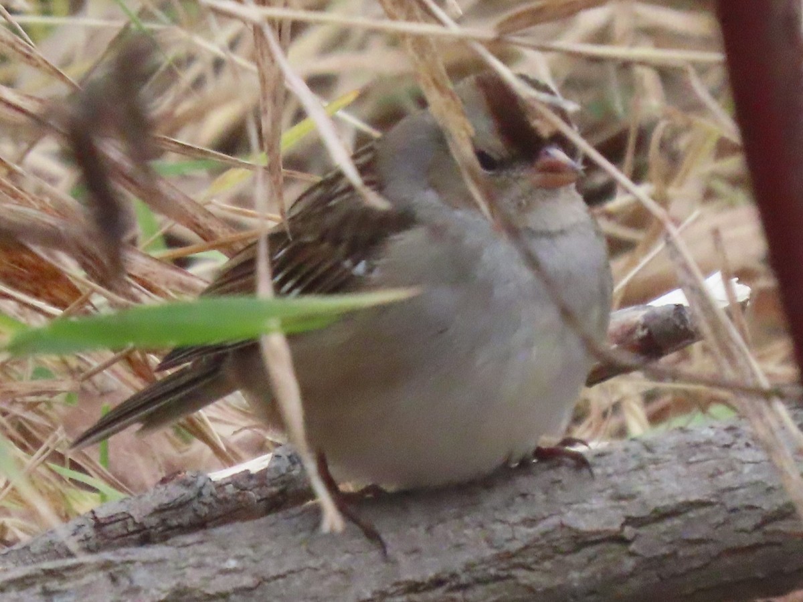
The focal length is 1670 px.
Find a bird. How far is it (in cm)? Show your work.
Pixel: (438, 336)
Opposite edges: (73, 445), (579, 196)
Span in the image = sqrt((579 - 73)^2 + (445 - 196)^2) = 564 px
Physical span ≈ 13.9 cm
Depth = focal length * physical span / span in the image = 1670 * 13.9 / 564 = 41.2 cm
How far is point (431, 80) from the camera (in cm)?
33.6
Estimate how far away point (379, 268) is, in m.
0.414
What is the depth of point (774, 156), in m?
0.210
